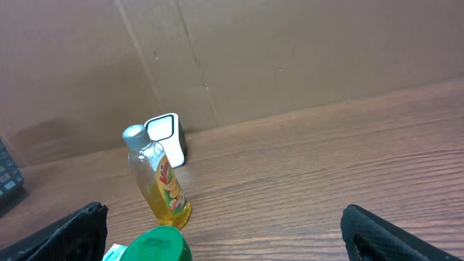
The bottle at <152, 170> — how wide is it in reality? In cm, please. No need to be exact. Don't use digits.
five centimetres
Given the bottle at <152, 170> and the green-lidded jar at <160, 246>, return the one closer to the camera.
the green-lidded jar
Roughly how far is the green-lidded jar at <160, 246> from the bottle at <152, 170> in the actual scene? In cm, please. No need to be exact. Don't use digits.
eleven centimetres
